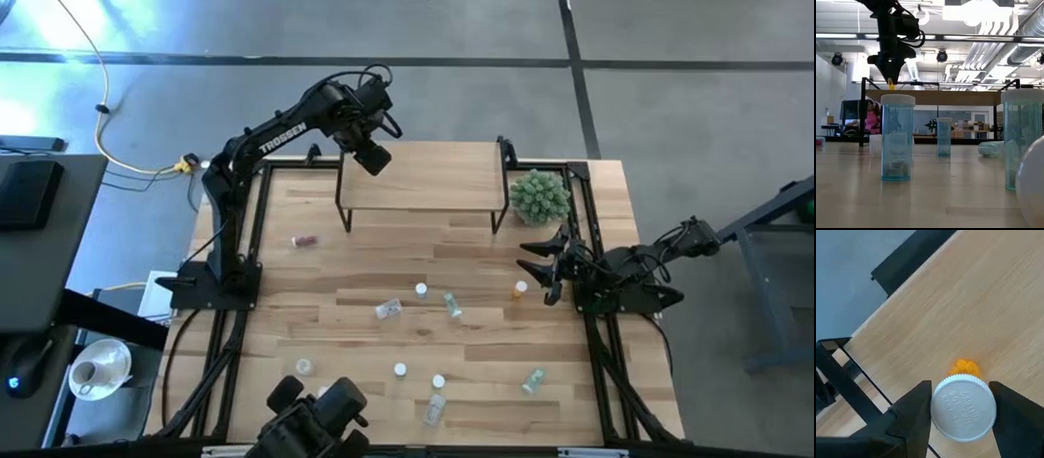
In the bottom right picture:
<question>how far to the orange bottle at column 962, row 407 from the fingertips</question>
<answer>From the end effector fingertips to the orange bottle at column 962, row 407 it is 0.020 m.</answer>
